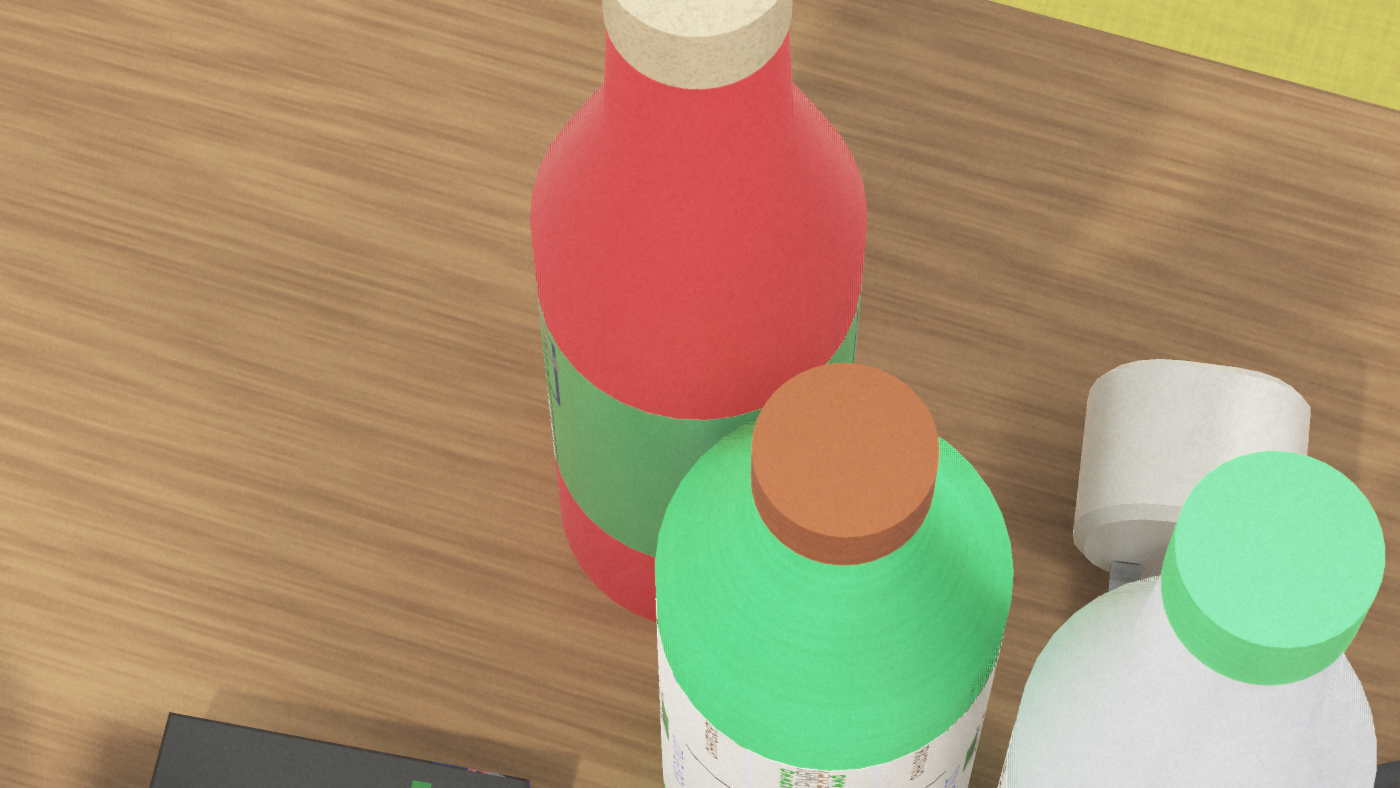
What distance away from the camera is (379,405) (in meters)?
0.765

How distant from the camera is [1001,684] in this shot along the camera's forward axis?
0.740 metres

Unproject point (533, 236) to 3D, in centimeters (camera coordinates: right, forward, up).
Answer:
(-2.9, 62.7, 2.8)

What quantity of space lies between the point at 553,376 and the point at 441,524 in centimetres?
9.8

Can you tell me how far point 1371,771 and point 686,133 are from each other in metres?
0.155

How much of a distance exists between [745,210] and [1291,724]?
127 millimetres

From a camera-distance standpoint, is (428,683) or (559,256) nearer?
(559,256)

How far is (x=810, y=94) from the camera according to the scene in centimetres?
79.4

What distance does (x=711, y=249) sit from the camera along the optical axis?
23.46 inches

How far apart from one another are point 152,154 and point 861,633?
0.267 meters

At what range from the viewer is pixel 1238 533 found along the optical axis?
1.661 feet

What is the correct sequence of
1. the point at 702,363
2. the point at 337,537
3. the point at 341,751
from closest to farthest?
the point at 702,363, the point at 341,751, the point at 337,537

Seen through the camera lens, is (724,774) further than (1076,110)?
No

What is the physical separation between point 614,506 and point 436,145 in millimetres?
131

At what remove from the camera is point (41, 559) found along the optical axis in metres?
0.751

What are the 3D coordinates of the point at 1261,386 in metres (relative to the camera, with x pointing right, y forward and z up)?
(0.115, 0.722, 0.002)

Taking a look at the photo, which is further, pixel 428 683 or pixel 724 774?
pixel 428 683

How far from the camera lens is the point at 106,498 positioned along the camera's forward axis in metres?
0.756

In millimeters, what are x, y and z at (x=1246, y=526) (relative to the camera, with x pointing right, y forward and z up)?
(78, 507, -19)

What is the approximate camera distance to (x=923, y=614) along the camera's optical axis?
1.938ft

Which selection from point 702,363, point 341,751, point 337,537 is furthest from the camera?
point 337,537

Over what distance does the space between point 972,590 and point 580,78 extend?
0.765 feet

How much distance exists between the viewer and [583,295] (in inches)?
24.23
